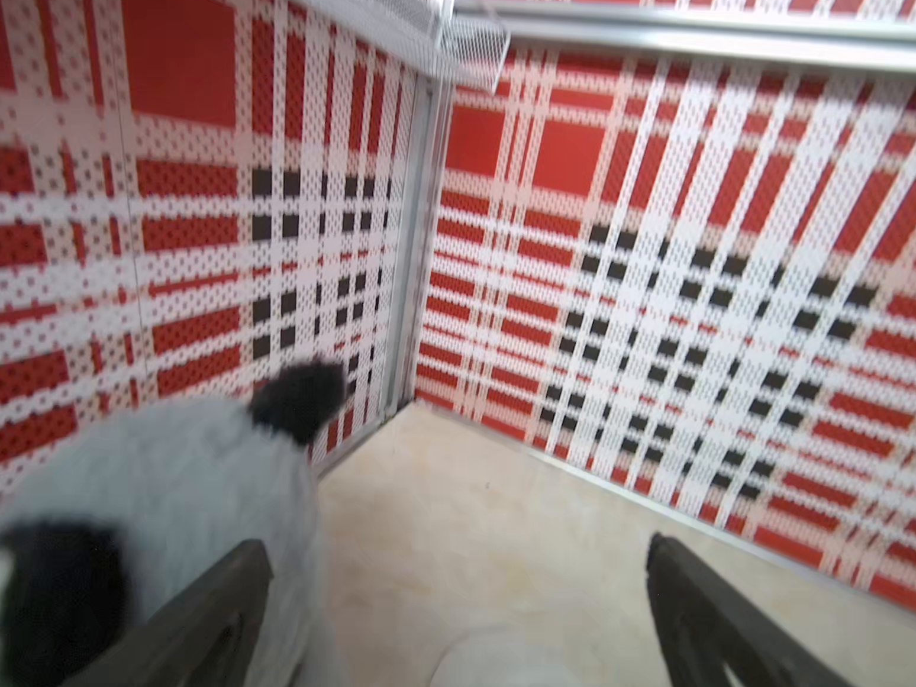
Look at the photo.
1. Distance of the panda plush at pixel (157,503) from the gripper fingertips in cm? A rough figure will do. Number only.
8
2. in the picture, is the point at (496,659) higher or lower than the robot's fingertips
lower
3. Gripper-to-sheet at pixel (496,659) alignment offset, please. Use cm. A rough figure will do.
3 to the right; 24 down
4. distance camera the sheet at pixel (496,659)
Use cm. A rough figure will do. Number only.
29
